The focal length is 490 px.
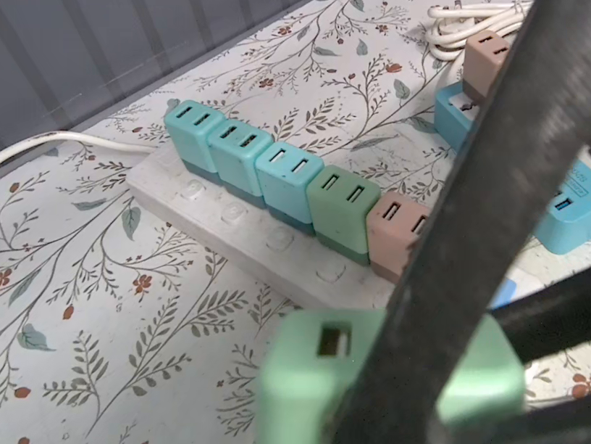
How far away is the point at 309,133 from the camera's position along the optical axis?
0.43m

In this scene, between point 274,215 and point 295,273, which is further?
point 274,215

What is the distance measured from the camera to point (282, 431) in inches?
2.84

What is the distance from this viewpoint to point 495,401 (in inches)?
2.61

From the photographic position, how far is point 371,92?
0.45m

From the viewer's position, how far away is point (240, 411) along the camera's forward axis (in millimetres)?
295

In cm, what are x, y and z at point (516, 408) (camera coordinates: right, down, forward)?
(3.2, 2.5, 6.7)

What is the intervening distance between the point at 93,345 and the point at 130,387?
0.140ft

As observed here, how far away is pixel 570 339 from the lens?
0.298 feet

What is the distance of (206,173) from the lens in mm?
366

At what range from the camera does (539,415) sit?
2.26 inches

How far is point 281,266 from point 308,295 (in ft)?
0.08

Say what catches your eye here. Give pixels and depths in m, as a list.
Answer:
- white power strip [219,225]: 0.345 m

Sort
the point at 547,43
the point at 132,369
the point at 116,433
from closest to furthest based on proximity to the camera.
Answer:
the point at 547,43
the point at 116,433
the point at 132,369

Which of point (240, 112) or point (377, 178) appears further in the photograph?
point (240, 112)

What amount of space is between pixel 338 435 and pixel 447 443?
0.01 m

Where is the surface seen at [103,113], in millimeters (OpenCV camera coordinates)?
(-184, -103, 525)

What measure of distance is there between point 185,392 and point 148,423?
0.02 m
